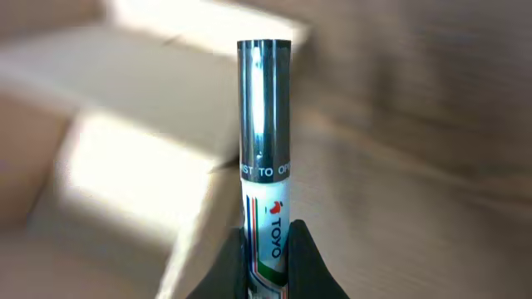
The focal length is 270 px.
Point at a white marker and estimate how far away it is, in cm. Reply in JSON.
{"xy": [263, 53], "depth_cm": 7.0}
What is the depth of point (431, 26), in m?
0.234
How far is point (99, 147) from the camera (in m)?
0.263
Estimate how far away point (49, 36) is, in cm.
28.1
